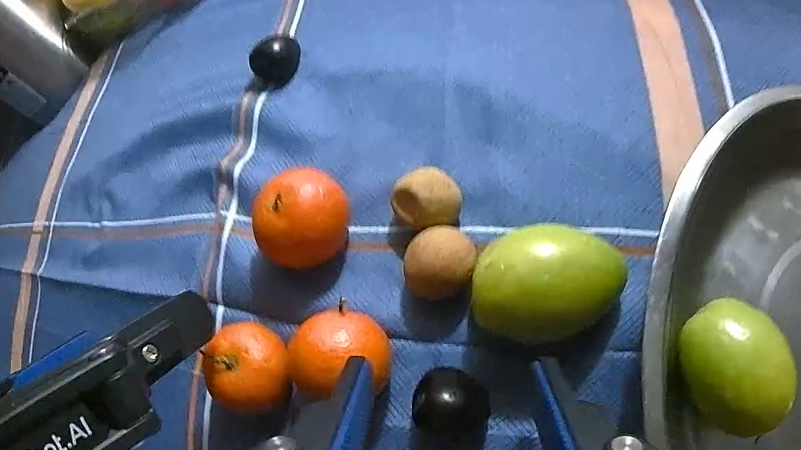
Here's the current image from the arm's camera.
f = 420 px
To slide the green fruit seen at (736, 366) horizontally in the image until it touches the dark plum, which way does the green fruit seen at (736, 366) move, left or right? Answer in JSON.

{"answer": "left"}

A mislabeled point sits on the green fruit seen at (736, 366) although it was supposed to mark the dark plum. Is the mistake an offset to the left or right? Answer in JSON.

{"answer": "right"}

